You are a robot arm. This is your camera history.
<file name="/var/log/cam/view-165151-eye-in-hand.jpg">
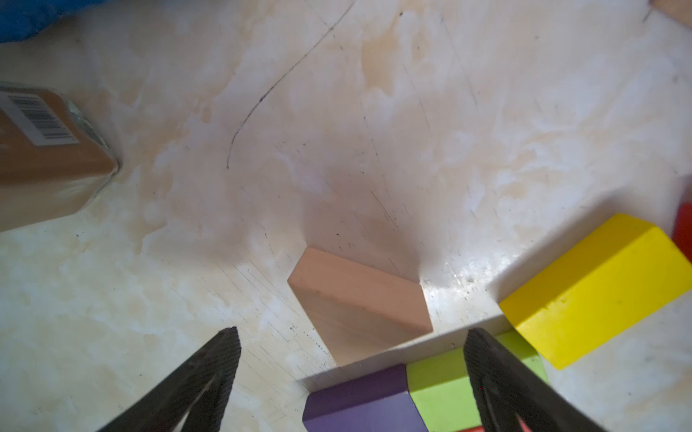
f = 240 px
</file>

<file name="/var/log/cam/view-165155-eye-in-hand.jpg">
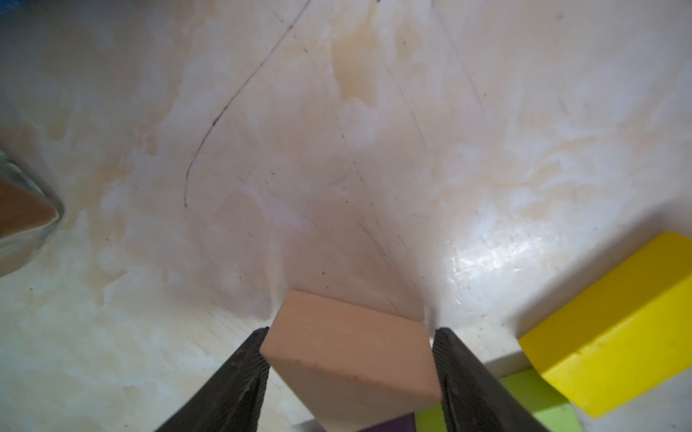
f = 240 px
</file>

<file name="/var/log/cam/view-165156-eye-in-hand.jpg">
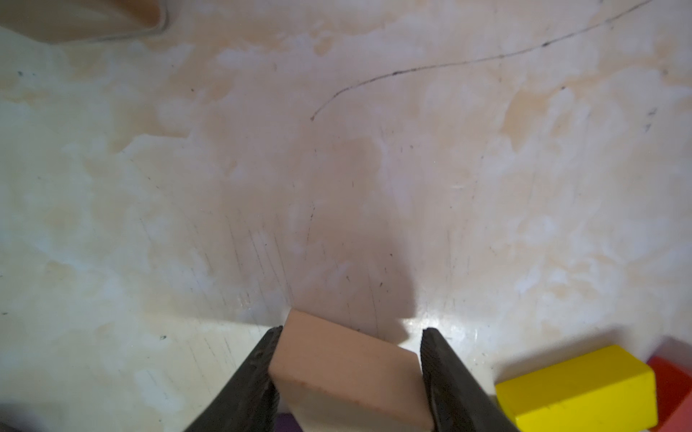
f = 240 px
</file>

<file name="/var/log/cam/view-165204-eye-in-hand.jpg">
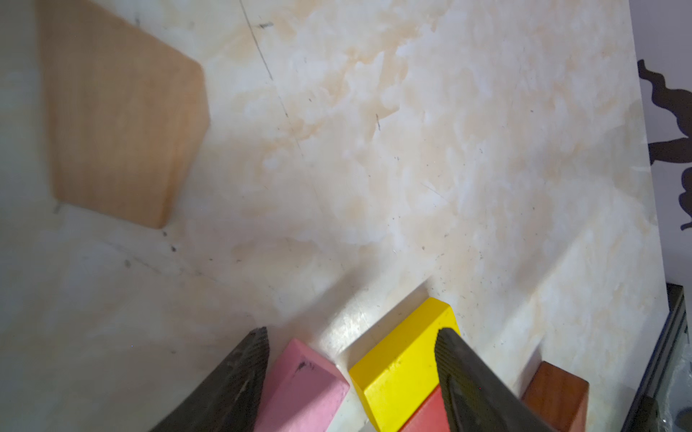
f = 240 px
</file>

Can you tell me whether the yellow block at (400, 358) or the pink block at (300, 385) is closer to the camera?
The pink block.
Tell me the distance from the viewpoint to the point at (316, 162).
Approximately 10.7 cm.
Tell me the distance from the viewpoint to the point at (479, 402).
Approximately 6.6 cm.
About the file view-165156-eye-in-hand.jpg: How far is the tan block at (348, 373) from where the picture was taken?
Approximately 7.6 cm.
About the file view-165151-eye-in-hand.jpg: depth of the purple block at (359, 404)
Approximately 12.3 cm.
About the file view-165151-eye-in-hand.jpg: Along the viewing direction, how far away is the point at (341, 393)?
Approximately 13.2 cm.
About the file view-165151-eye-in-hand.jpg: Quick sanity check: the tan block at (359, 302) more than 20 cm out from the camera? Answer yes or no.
No.
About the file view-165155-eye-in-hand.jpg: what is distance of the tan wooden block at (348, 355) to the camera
Approximately 7.9 cm.
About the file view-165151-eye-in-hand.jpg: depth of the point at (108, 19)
Approximately 10.1 cm.
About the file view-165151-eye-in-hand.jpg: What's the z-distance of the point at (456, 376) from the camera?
Approximately 11.3 cm.
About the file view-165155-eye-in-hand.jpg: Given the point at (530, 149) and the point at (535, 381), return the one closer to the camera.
The point at (530, 149).
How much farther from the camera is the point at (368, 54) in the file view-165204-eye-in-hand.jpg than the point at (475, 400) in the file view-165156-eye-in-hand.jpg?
5.9 cm.
